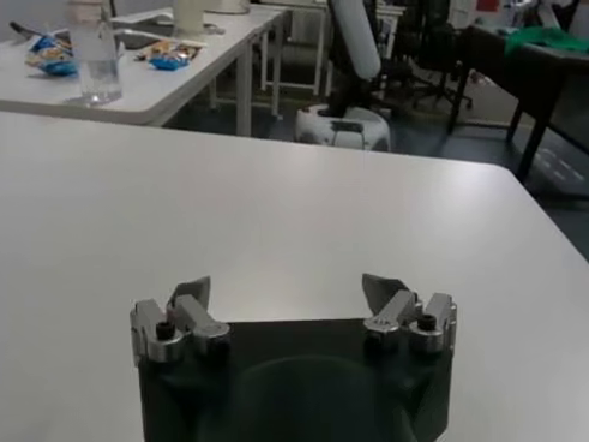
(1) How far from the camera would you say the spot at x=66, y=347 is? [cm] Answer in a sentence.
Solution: From the lens, the spot at x=66, y=347 is about 27.7 cm away.
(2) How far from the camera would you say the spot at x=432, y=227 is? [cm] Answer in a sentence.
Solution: From the lens, the spot at x=432, y=227 is about 44.0 cm away.
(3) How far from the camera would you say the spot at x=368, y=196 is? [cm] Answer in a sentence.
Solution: From the lens, the spot at x=368, y=196 is about 49.6 cm away.
